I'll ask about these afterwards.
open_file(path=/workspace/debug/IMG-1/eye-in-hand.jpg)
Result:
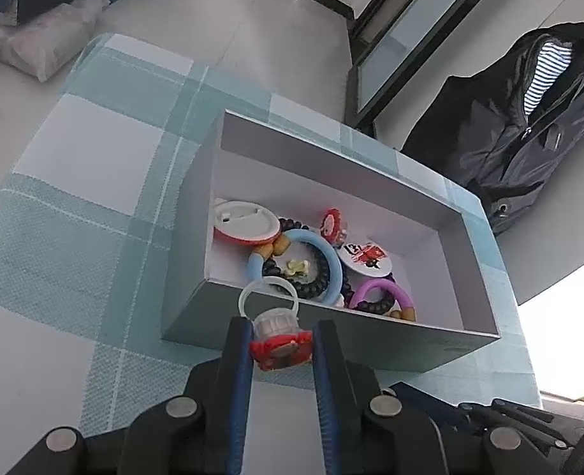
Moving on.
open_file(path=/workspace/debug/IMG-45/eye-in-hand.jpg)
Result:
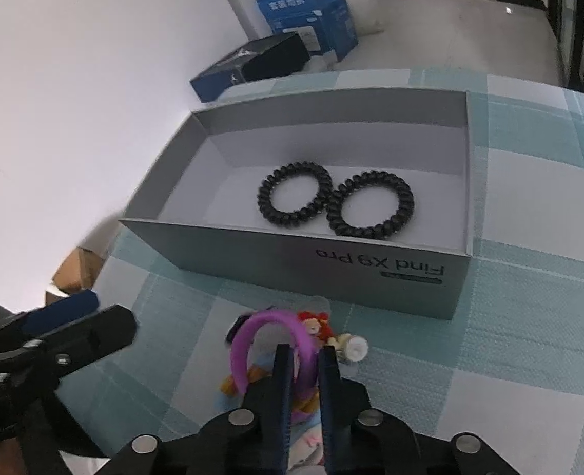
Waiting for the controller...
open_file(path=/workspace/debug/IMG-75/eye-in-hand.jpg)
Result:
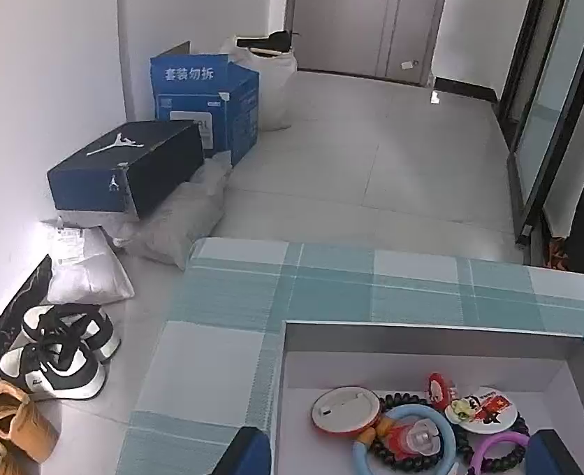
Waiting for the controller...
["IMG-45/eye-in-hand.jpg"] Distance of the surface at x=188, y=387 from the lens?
16 centimetres
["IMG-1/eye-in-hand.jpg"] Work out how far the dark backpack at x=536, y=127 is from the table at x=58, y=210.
57 centimetres
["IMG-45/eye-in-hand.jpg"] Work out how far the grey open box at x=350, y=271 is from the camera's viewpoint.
12 centimetres
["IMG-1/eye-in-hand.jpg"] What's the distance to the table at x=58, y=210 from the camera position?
17 centimetres
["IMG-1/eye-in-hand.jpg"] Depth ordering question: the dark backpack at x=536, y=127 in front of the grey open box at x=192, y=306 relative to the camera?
No
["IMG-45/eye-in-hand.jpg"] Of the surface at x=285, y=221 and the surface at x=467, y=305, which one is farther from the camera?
The surface at x=285, y=221
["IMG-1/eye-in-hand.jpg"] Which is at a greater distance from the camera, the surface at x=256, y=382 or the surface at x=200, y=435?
The surface at x=256, y=382
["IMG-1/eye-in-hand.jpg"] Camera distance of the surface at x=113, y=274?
17 centimetres
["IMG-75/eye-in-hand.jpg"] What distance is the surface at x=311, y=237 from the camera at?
110 centimetres
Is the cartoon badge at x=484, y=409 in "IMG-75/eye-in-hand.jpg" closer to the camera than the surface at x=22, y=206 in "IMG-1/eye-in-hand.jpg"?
No
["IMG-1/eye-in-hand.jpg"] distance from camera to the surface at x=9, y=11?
56 centimetres
